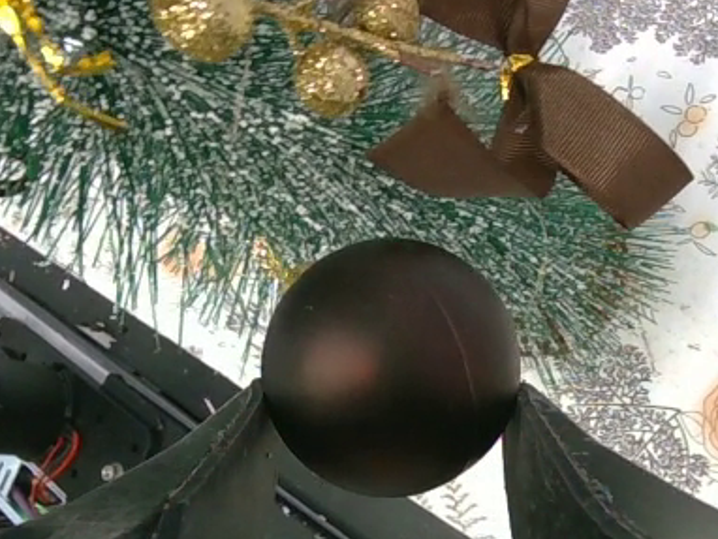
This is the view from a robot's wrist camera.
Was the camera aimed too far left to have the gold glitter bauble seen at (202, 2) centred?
no
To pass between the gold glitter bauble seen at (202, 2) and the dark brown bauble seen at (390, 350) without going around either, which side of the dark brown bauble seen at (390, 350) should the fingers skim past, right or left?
left
